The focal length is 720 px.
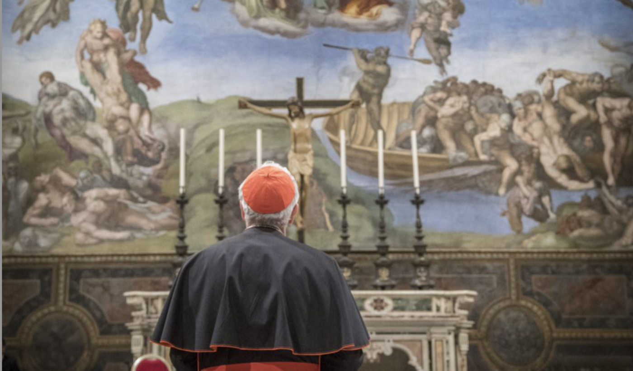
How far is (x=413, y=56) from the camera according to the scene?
977 centimetres

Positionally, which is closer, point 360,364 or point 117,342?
point 360,364

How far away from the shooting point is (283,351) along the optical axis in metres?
3.00

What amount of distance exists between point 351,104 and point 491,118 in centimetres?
237

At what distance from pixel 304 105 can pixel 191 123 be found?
2.15 m

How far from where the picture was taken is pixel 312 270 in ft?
9.96

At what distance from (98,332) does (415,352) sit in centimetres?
461

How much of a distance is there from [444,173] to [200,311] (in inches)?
270

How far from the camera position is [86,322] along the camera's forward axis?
9.06 m

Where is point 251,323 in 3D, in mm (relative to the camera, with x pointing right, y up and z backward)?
(-267, -562, -2945)

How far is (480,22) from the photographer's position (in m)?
9.88

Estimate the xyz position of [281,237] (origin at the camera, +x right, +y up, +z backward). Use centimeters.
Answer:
(-15, -23, -313)

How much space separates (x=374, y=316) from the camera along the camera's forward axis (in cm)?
624

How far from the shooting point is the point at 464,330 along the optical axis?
6.46 m

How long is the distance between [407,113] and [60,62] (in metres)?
4.73

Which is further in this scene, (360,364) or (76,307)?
(76,307)

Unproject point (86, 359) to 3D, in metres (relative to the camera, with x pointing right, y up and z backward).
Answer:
(-2.85, -2.16, -8.95)

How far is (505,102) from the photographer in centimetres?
964

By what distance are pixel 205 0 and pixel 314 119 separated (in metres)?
2.31

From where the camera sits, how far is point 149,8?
9.92m

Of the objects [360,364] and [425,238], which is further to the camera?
[425,238]
